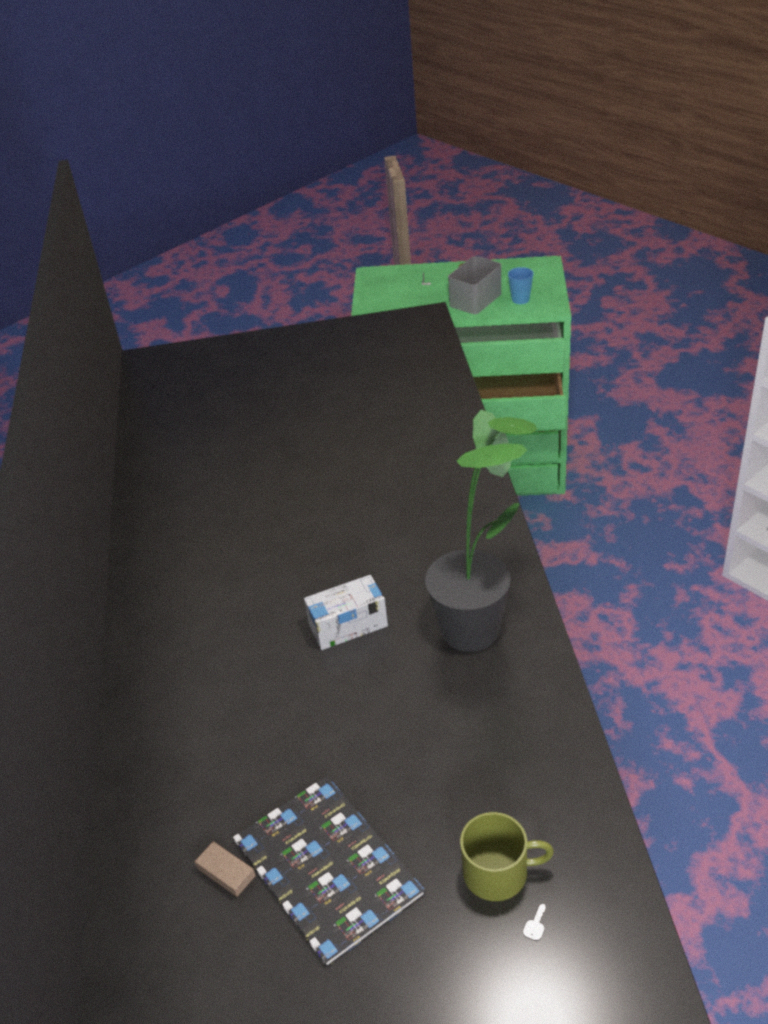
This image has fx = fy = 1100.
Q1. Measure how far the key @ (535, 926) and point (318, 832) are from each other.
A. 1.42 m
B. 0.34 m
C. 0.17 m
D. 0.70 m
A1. B

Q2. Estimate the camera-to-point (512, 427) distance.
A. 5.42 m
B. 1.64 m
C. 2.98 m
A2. B

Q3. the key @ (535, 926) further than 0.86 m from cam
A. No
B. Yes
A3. B

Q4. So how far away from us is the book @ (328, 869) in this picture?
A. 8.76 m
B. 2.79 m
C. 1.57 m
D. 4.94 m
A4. C

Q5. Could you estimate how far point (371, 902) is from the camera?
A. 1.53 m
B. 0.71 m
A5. A

